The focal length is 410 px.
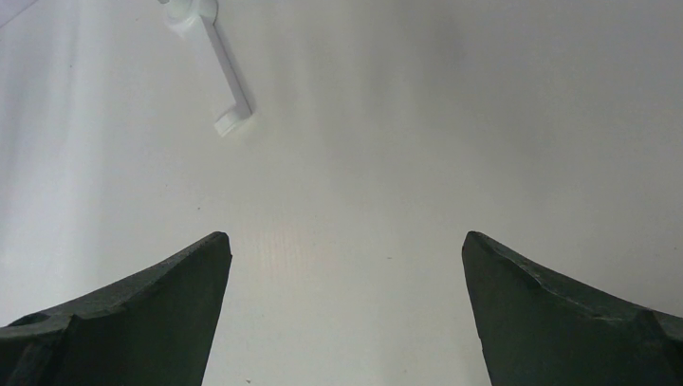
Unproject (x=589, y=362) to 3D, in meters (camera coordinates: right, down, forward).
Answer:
(0.044, 0.030, 0.070)

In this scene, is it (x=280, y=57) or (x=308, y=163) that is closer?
(x=308, y=163)

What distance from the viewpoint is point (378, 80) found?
34.3 cm

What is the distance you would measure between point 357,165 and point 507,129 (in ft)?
0.382

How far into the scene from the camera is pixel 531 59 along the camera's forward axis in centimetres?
29.0

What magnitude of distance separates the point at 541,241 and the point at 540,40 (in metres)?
0.146

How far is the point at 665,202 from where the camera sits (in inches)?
9.22

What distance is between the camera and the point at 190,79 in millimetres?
454

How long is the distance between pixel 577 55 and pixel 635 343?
0.899ft

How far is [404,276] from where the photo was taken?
293mm

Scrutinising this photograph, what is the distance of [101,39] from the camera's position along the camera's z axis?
0.562 m

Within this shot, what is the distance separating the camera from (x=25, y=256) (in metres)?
0.520

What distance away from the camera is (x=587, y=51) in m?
0.274

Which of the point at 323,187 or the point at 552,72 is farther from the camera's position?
the point at 323,187

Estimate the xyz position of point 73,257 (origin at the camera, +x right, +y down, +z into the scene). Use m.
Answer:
(-0.308, 0.074, 0.473)

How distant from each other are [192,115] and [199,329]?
1.181 feet

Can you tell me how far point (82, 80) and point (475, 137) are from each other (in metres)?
0.534

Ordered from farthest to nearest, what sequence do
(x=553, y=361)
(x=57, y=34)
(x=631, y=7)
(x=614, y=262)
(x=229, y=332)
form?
(x=57, y=34) > (x=229, y=332) > (x=631, y=7) > (x=614, y=262) > (x=553, y=361)

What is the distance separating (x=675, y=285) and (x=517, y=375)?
0.618ft

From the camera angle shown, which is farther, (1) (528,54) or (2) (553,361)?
(1) (528,54)

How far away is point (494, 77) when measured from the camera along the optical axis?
0.981ft

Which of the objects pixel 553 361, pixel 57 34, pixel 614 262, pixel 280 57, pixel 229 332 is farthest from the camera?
pixel 57 34

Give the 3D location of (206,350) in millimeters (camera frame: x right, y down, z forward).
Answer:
(-41, 48, 126)
